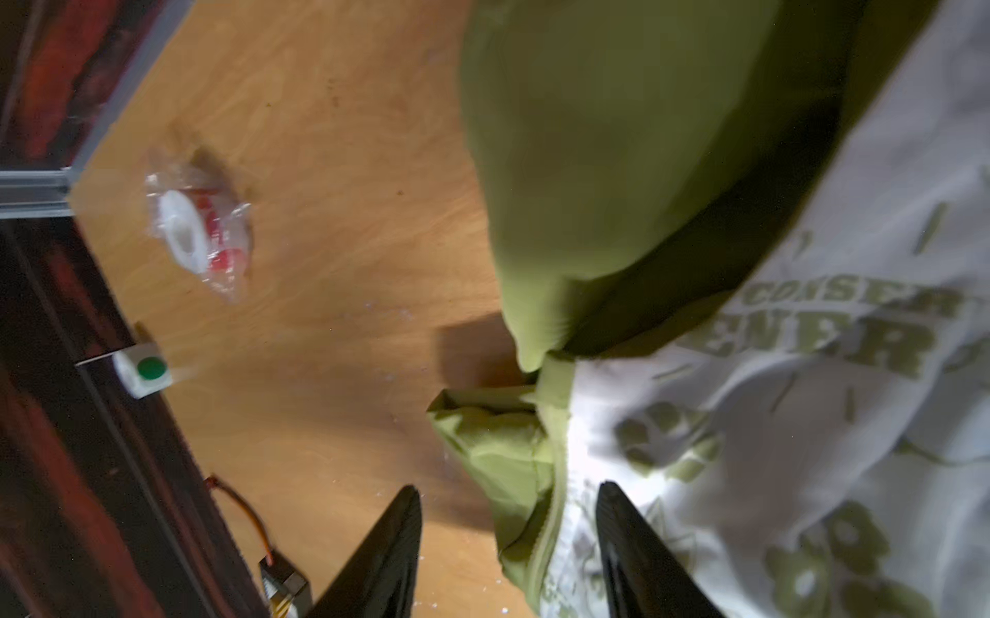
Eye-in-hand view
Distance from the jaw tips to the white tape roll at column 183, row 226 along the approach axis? 0.18 m
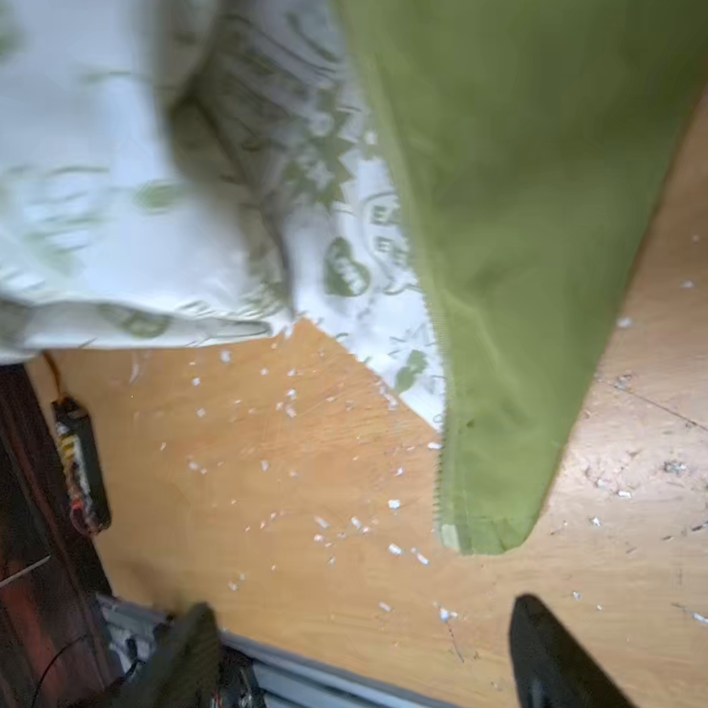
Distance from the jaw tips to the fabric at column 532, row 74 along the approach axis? 0.12 m
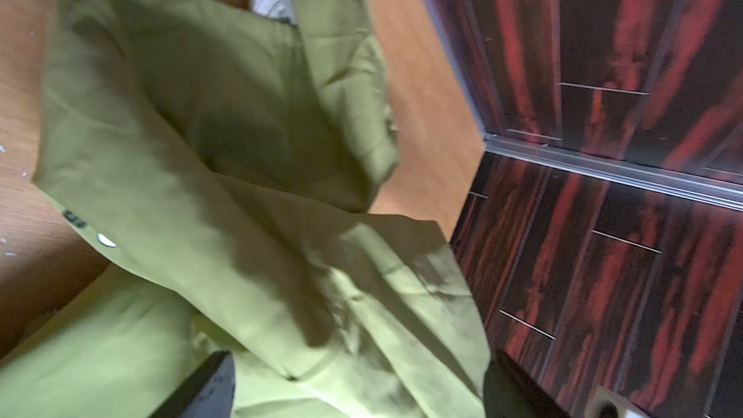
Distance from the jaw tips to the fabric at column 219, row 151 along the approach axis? 0.15 m
